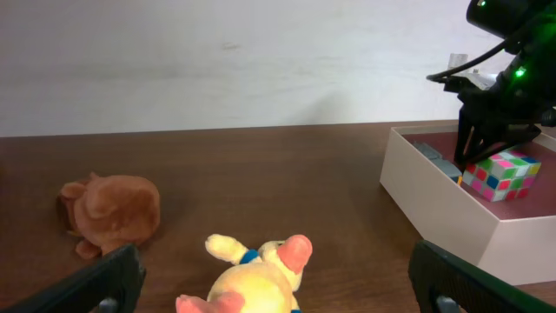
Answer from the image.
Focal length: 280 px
In the gripper's frame, the plush at pixel (x=254, y=288) sits relative to its pointing line, up or down, at 0.103m down.
For the fingers to line up with the plush at pixel (x=254, y=288), the hand should shift 0.017m left.
Along the tool axis, the plush at pixel (x=254, y=288) sits beyond the tool tip by 0.070m.
